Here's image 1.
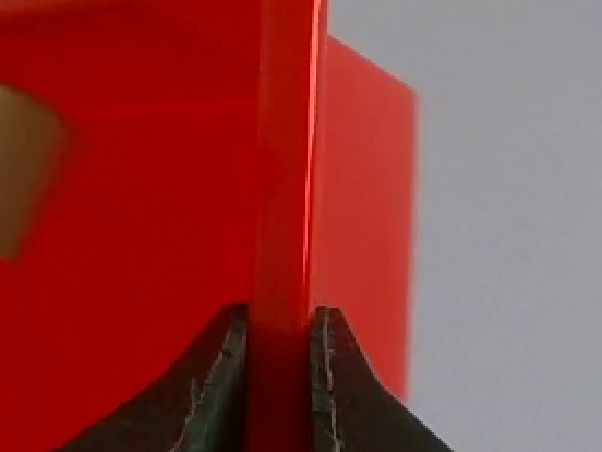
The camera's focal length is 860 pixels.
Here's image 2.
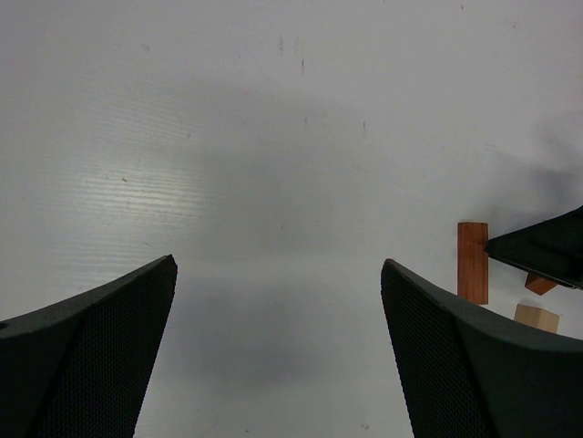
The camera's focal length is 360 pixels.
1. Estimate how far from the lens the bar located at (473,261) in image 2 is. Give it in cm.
38.4cm
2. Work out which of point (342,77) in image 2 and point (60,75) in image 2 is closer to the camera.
Point (60,75) in image 2
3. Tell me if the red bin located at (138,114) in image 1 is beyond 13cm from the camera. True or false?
True
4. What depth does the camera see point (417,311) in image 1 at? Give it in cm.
67.5cm
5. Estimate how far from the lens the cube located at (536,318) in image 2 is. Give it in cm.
39.1cm
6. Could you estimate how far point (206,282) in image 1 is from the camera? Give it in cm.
20.5cm
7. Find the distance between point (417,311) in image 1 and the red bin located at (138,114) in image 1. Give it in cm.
49.0cm
